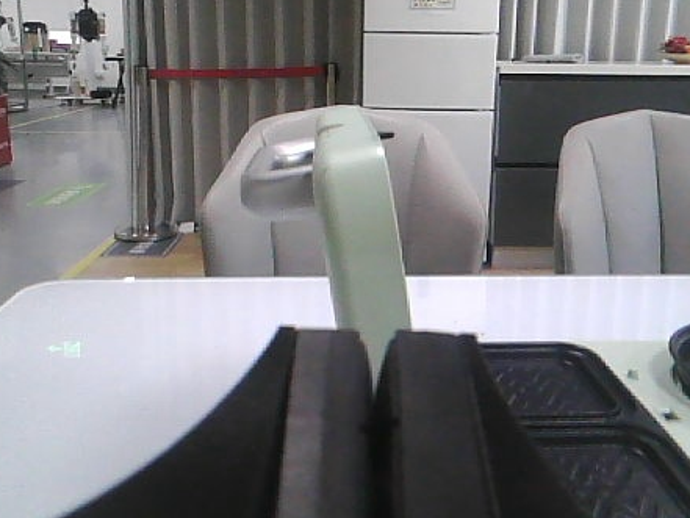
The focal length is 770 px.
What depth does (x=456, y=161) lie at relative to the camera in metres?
1.345

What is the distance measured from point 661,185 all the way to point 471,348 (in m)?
1.432

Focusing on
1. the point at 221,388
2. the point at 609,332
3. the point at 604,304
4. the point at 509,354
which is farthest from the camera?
the point at 604,304

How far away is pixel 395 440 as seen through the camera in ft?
0.286

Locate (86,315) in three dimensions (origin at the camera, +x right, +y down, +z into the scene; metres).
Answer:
(-0.270, 0.058, 0.826)

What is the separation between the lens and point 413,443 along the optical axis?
8.6 cm

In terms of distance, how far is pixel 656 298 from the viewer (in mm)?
869

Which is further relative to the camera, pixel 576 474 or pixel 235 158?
pixel 235 158

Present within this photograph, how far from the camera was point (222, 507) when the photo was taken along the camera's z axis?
7.5 cm

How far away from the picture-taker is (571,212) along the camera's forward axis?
1300 millimetres

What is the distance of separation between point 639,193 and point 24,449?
1156mm

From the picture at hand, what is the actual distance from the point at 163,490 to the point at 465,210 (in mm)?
1233

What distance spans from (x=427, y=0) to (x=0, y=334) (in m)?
2.781

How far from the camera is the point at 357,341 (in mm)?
112

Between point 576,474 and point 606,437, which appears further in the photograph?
point 606,437

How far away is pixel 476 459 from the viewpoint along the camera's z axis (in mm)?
84

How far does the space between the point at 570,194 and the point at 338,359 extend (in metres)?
1.276

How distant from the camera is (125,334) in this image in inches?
30.48

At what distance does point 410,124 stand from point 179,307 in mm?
692

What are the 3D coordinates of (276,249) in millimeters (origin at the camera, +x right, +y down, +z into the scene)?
(-122, -17, 1370)

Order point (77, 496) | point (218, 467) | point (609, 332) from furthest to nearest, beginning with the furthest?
point (609, 332)
point (77, 496)
point (218, 467)

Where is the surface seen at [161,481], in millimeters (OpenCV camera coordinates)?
(-18, 22, 80)

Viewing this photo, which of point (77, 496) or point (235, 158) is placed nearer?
point (77, 496)
